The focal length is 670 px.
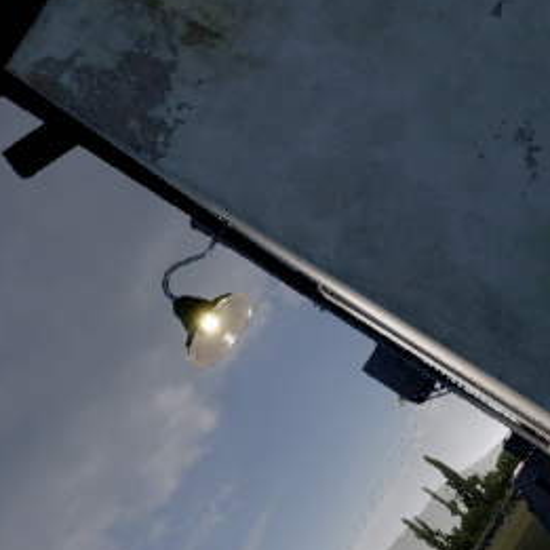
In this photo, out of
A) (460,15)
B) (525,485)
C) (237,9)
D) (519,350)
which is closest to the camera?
(519,350)

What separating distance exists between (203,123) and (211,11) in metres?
0.41

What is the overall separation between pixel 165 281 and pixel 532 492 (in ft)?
16.1

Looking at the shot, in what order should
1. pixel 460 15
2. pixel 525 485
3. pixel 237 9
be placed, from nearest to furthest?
pixel 460 15, pixel 237 9, pixel 525 485

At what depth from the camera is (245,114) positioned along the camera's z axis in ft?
8.05

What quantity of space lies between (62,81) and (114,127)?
28cm

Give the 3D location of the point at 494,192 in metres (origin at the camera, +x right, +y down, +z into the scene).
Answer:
(0.70, -0.26, 2.09)

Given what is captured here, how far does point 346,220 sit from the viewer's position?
2240 mm

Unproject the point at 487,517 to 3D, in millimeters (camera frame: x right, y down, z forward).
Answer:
(14148, 16176, 41608)

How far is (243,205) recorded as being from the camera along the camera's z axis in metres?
2.38

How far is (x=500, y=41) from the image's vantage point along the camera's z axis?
2.19 meters

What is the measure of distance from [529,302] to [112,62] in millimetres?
1706

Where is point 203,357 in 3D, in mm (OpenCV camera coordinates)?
(-347, 453, 3704)

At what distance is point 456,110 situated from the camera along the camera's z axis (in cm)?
219

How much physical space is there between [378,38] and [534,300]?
1.03 metres

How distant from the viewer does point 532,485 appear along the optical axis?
6650 millimetres

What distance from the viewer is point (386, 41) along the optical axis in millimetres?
2331

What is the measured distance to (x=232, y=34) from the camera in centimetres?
254

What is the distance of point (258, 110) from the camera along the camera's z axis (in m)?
2.44

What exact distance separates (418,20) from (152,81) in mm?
950

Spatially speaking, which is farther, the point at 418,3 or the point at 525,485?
the point at 525,485

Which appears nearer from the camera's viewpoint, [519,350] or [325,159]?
[519,350]

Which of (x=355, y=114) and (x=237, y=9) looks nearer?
(x=355, y=114)
